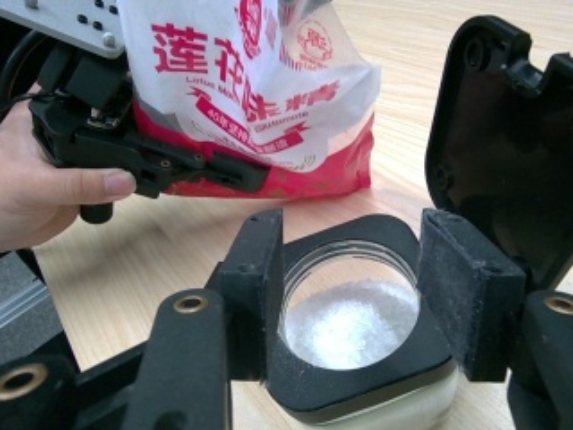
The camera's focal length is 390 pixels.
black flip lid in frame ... Yes.
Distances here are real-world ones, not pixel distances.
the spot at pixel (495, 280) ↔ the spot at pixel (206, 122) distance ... 0.185 m.
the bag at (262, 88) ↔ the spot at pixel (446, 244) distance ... 0.125 m.
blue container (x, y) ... Blue container not found.
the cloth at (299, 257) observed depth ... Cloth not visible.
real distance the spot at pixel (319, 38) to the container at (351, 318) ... 0.125 m.
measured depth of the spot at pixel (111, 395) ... 0.066 m.
